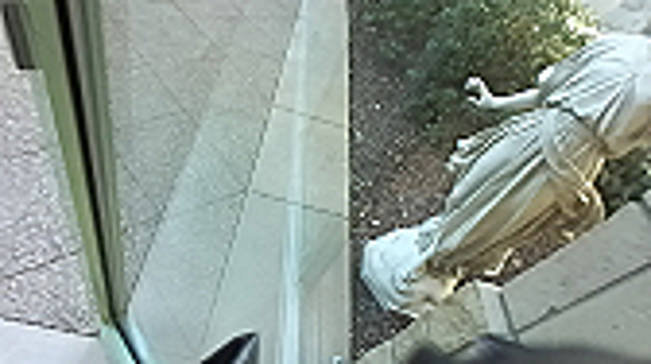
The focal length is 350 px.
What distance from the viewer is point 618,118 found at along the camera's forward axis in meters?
0.751

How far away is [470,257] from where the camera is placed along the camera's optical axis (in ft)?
3.726

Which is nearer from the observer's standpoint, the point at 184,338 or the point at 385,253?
the point at 184,338

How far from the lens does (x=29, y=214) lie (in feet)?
4.179

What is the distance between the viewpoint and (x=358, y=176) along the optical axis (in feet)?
6.471

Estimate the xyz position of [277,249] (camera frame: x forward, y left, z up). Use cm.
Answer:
(142.6, 19.3, -27.8)

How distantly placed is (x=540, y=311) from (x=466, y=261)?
61.9cm

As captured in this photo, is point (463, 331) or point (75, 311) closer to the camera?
point (463, 331)

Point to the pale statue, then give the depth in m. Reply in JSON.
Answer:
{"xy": [528, 183], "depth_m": 0.883}

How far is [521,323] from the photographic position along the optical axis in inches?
23.17

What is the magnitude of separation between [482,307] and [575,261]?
190 mm

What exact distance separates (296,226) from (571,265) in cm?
115.1

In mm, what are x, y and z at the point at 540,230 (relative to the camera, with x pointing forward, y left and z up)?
(937, -580, -131)

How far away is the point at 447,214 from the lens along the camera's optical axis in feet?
3.821

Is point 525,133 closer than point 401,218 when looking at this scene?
Yes

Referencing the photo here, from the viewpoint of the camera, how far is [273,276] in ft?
4.346

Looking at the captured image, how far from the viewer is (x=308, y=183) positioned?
1768mm

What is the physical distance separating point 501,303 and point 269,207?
41.58 inches
